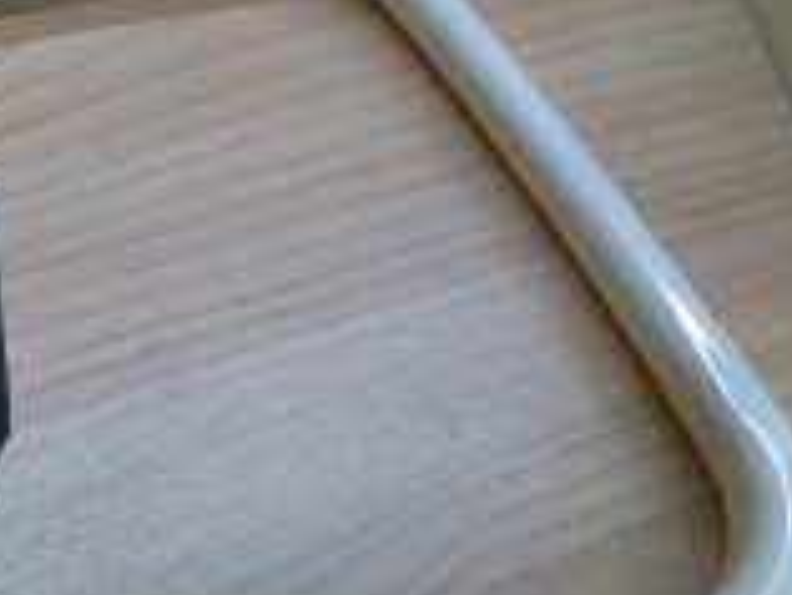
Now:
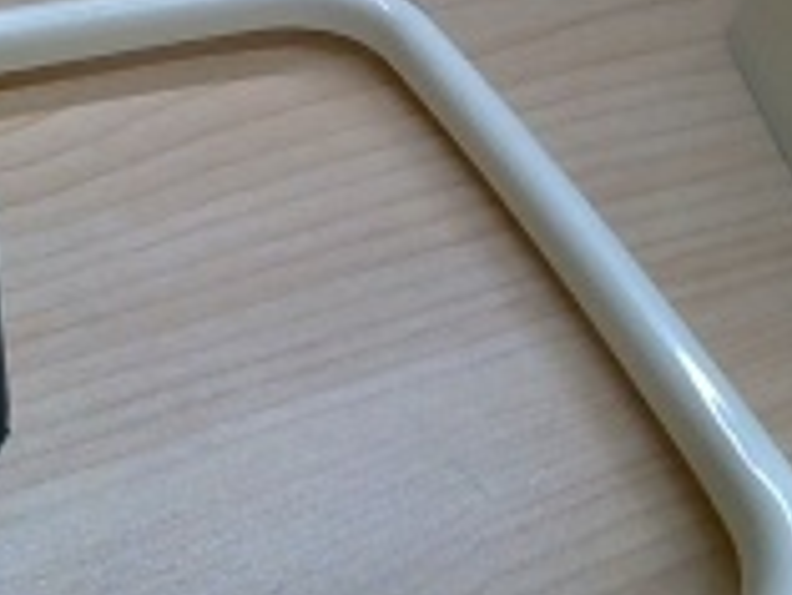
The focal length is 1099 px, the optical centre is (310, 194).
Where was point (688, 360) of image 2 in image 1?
[679, 303]
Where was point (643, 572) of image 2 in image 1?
[626, 522]
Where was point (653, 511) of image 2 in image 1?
[639, 459]
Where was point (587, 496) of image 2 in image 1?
[571, 443]
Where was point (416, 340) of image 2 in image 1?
[396, 281]
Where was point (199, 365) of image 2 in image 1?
[170, 308]
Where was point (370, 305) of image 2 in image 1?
[350, 245]
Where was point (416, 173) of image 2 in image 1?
[400, 108]
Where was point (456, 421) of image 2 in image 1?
[437, 365]
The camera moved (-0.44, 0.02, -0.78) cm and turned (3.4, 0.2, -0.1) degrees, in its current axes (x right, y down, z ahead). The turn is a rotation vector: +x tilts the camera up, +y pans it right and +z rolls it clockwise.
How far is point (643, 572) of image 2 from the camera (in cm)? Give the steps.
In image 1: (626, 522)
Lens distortion: small
With the camera's turn undone = (626, 522) rotated by (-3.4, -0.2, 0.1) degrees = (627, 595)
Disparity in y = 595 − 572 = 23 px
Pixels from centre = 595 − 194 = 401 px
Depth = (focal length × move down − pixels from centre × move ahead) ÷ disparity = (1099 × 0.02 − 401 × (-0.78)) ÷ 23 = (21.98 − (-312.78)) ÷ 23 = 334.76 ÷ 23 = 14.6 cm
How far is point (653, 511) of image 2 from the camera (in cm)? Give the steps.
In image 1: (639, 459)
Lens distortion: small
With the camera's turn undone = (639, 459) rotated by (-3.4, -0.2, 0.1) degrees = (640, 529)
Disparity in y = 529 − 511 = 18 px
Pixels from centre = 529 − 194 = 335 px
Depth = (focal length × move down − pixels from centre × move ahead) ÷ disparity = (1099 × 0.02 − 335 × (-0.78)) ÷ 18 = (21.98 − (-261.3)) ÷ 18 = 283.28 ÷ 18 = 15.7 cm
